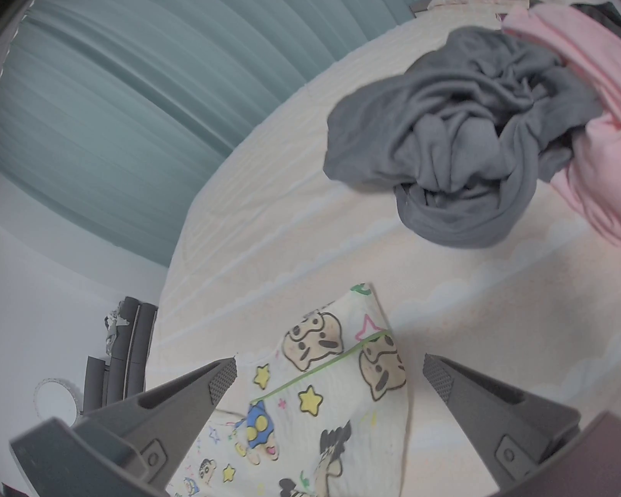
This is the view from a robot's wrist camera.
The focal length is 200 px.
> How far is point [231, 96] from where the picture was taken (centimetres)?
94.5
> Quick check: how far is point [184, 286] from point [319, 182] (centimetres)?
44.9
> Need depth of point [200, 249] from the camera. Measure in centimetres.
50.2
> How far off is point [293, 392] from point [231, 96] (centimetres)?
134.3
